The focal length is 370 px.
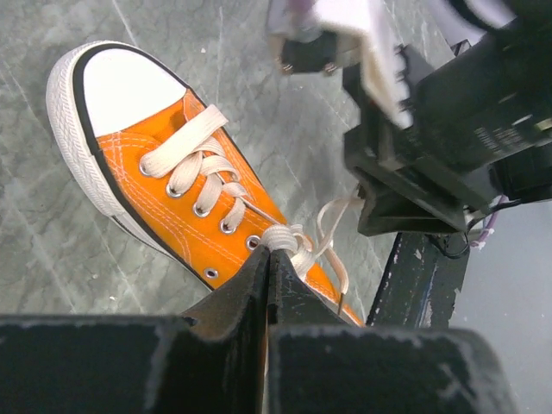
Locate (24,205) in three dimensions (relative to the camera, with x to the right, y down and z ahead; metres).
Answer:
(-0.126, -0.001, 0.189)

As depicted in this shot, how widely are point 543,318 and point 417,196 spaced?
571mm

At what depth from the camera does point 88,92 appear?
17.8cm

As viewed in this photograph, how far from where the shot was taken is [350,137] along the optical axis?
0.183 m

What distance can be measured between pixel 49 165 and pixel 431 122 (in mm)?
196

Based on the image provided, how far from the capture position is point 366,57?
0.497 ft

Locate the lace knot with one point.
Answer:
[290, 237]

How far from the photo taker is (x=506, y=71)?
152 millimetres

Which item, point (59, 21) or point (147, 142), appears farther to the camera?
point (59, 21)

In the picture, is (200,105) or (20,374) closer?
(20,374)

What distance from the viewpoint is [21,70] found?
0.199 meters

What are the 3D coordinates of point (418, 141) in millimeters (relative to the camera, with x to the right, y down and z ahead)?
(65, -30, 167)

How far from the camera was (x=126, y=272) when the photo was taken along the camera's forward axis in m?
0.212

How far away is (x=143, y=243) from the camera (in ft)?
0.727

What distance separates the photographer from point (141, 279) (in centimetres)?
21.7

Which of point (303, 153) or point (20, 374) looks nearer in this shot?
point (20, 374)

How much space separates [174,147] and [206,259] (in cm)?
6.1

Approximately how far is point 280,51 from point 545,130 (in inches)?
4.74
